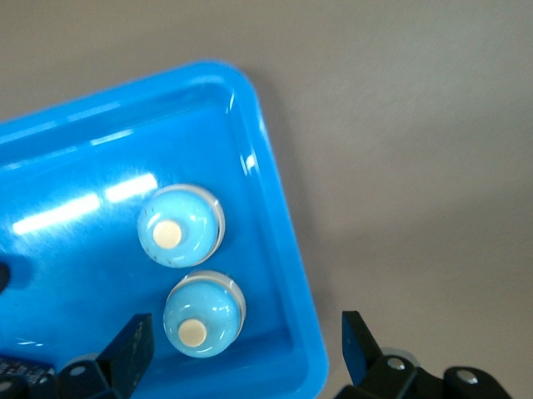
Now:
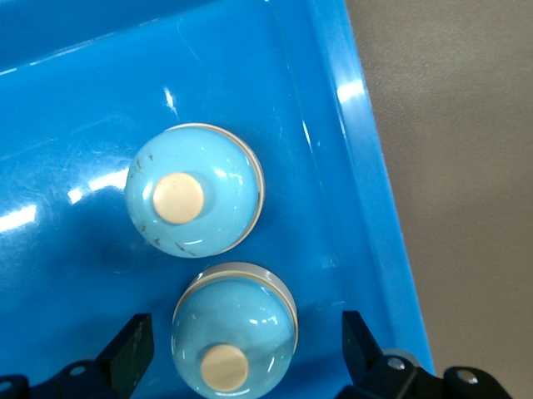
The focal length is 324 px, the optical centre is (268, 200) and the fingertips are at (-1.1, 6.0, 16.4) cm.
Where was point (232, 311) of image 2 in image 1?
[199, 300]
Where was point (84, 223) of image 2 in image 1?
[112, 244]
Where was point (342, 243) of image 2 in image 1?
[270, 259]
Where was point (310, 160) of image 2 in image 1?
[251, 207]
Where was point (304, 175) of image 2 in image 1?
[249, 215]
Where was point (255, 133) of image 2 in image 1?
[218, 189]
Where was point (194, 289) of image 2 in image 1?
[178, 287]
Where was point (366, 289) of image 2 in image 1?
[281, 288]
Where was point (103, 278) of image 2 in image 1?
[123, 279]
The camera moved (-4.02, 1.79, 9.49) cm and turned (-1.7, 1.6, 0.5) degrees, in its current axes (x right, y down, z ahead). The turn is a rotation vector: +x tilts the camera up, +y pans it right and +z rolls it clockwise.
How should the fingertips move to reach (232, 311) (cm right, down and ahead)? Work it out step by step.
In image 1: (199, 300)
Lens distortion: small
Without the rotation = (199, 300) rotated by (1.7, -1.6, -0.5) degrees = (191, 291)
Shift in x = 191 - 232 = -41 px
Pixels from centre = 191 - 268 = -77 px
Depth = (focal length × move right - pixels from centre × move ahead) / shift = (324 × (-4.02) - (-77) × 9.49) / (-41) = (-1302.48 - (-730.73)) / (-41) = -571.75 / (-41) = 13.9 cm
Right of the camera = (x - centre x) × depth / focal length = (232 - 268) × 13.9 / 324 = -1.5 cm
Down from the camera = (y - centre y) × depth / focal length = (311 - 200) × 13.9 / 324 = 4.8 cm
Offset = (right, down, depth) - fingertips = (-1.5, 4.8, 13.9) - (-1.1, 6.0, 16.4) = (-0.4, -1.2, -2.5) cm
Between the fingers? maybe
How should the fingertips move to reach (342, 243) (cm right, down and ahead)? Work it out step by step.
In image 1: (270, 259)
Lens distortion: small
Without the rotation = (270, 259) rotated by (1.7, -1.6, -0.5) degrees = (261, 249)
Shift in x = 261 - 342 = -81 px
Pixels from centre = 261 - 268 = -7 px
Depth = (focal length × move right - pixels from centre × move ahead) / shift = (324 × (-4.02) - (-7) × 9.49) / (-81) = (-1302.48 - (-66.43)) / (-81) = -1236.05 / (-81) = 15.3 cm
Right of the camera = (x - centre x) × depth / focal length = (342 - 268) × 15.3 / 324 = 3.5 cm
Down from the camera = (y - centre y) × depth / focal length = (243 - 200) × 15.3 / 324 = 2.0 cm
Offset = (right, down, depth) - fingertips = (3.5, 2.0, 15.3) - (-1.1, 6.0, 16.4) = (4.6, -4.0, -1.1) cm
Between the fingers? no
